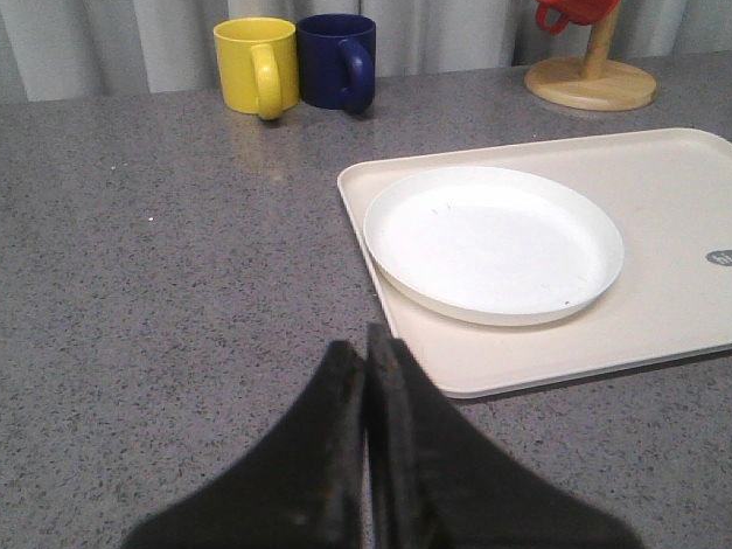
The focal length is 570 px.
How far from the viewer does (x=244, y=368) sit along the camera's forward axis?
339 millimetres

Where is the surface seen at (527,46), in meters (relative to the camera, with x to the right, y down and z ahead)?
(0.214, -0.303, 0.751)

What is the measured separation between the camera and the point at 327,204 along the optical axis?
48.0 centimetres

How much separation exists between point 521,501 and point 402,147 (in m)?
0.520

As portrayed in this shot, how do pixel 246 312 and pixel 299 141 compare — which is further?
pixel 299 141

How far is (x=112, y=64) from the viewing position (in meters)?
0.672

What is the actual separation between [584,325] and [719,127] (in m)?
0.379

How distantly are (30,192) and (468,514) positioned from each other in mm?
533

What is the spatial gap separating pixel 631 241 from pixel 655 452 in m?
0.188

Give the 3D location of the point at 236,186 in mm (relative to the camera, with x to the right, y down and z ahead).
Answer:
(-115, -78, 503)

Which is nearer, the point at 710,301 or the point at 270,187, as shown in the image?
the point at 710,301

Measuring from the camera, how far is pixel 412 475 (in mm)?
75

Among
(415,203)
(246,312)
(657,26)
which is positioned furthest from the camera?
(657,26)

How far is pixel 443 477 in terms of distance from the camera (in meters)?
0.072

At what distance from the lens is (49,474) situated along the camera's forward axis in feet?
0.941

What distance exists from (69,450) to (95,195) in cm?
25.9

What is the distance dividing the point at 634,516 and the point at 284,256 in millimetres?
269

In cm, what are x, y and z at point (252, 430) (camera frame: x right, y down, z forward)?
(-6.0, 8.2, 30.7)

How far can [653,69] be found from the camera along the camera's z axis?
0.738 metres

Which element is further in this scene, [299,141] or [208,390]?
[299,141]

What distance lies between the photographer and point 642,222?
45.5 cm

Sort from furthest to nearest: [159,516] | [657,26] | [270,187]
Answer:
1. [657,26]
2. [270,187]
3. [159,516]

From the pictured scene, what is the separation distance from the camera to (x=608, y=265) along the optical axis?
1.295ft
